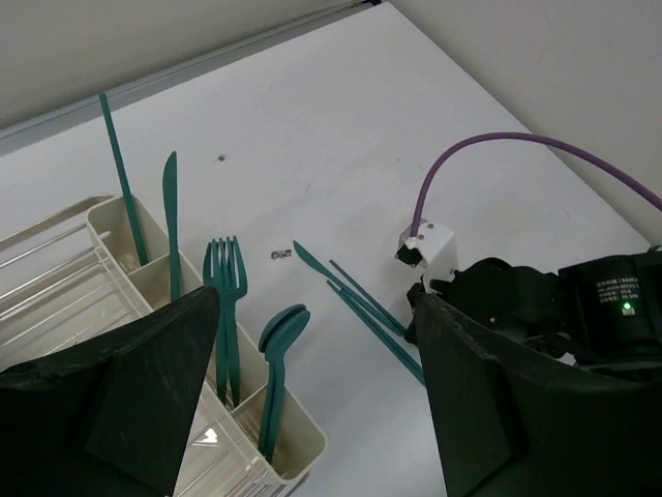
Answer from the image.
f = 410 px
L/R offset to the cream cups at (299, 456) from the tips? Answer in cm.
1.8 centimeters left.
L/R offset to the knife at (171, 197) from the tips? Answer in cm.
11.4 centimeters left.
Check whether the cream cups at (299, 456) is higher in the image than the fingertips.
No.
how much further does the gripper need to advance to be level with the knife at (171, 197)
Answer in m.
0.139 meters.
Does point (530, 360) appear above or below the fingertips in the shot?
Below.
